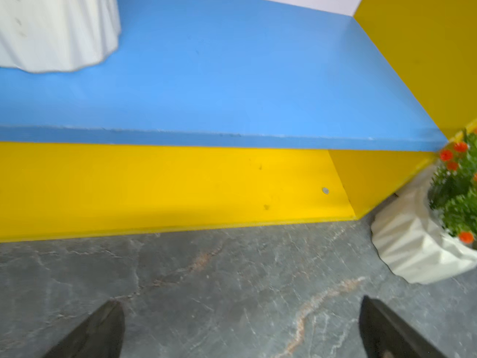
How much reach is still needed along the approach axis to get level with the white pot at pixel (423, 255)? Roughly is fine.
=> Roughly 5 in
how far left-right is the white pot at pixel (423, 255) relative to the hand
Roughly is fine.
=> Right by 8 in
